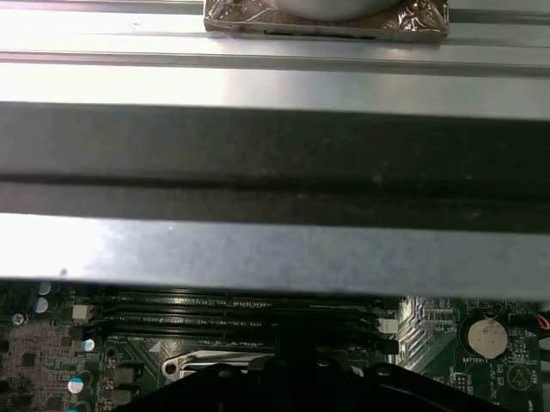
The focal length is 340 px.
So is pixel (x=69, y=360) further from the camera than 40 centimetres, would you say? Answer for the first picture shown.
No.
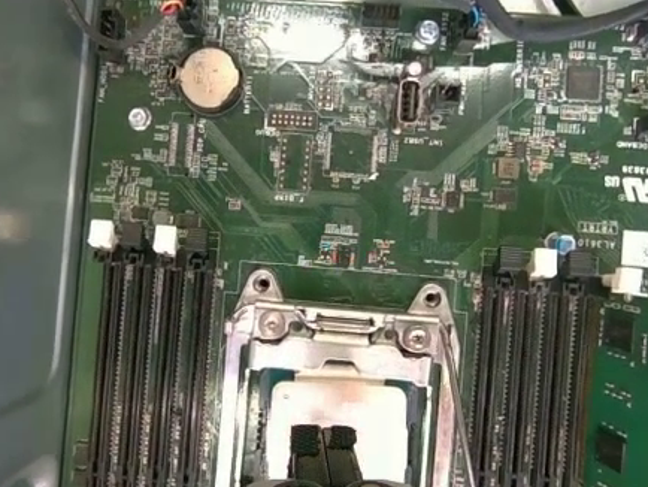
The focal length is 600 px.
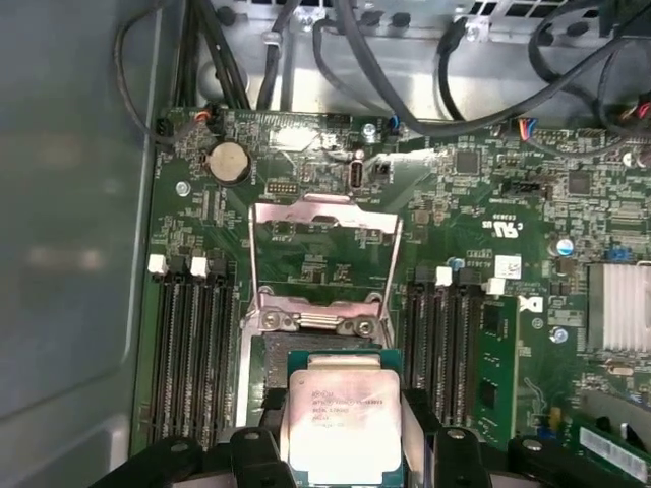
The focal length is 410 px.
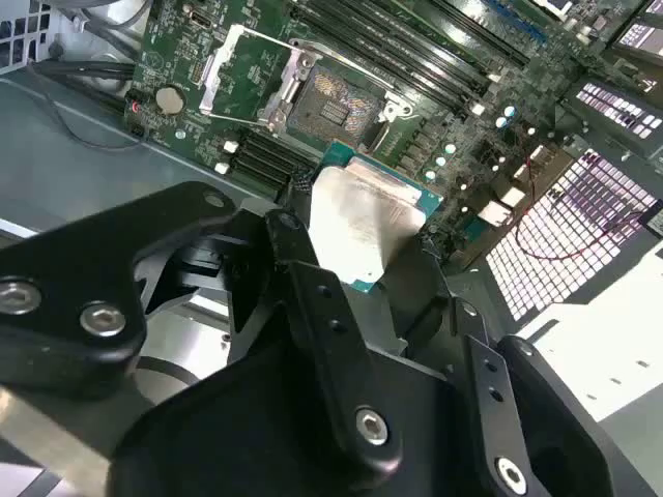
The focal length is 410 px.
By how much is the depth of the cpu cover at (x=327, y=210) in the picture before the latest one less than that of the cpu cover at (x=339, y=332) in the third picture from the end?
3.2 centimetres.
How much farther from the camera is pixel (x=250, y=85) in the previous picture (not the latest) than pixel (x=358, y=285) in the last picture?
7.3 centimetres.
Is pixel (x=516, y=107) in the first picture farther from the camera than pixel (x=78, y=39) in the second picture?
Yes.
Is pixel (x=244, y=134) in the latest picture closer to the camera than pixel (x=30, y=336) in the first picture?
No.
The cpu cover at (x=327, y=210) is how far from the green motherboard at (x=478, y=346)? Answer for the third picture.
10.1 centimetres.
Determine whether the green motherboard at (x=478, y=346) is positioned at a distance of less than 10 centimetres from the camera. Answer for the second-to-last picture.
No.
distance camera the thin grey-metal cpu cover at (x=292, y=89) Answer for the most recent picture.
29.6 centimetres.
